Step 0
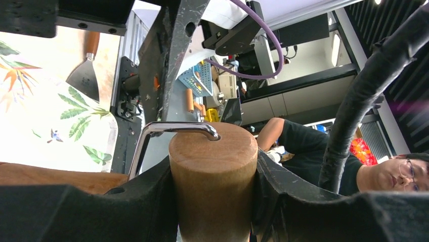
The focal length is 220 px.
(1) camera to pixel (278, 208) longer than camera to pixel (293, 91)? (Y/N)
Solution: N.
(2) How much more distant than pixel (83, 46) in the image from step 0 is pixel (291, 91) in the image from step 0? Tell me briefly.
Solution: Looks like 3624 mm.
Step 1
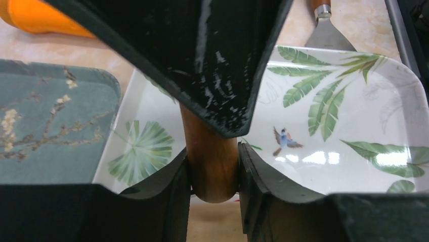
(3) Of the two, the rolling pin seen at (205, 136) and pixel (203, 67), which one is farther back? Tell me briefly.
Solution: My answer is the rolling pin seen at (205, 136).
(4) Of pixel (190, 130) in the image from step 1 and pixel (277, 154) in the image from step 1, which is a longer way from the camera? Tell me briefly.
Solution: Pixel (277, 154) in the image from step 1 is farther.
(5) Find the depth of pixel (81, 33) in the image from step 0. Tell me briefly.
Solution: Maybe 531 mm.
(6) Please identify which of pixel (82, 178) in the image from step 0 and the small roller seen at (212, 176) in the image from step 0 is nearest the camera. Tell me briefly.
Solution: Closer: the small roller seen at (212, 176) in the image from step 0
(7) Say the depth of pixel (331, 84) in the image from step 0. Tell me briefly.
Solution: It's roughly 4056 mm from the lens.
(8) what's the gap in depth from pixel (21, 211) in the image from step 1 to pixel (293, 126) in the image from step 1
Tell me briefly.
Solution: Looks like 198 mm.
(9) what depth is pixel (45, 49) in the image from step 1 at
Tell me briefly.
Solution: 301 mm or so.
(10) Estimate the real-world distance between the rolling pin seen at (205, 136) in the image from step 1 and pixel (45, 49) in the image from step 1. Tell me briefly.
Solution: ~328 mm
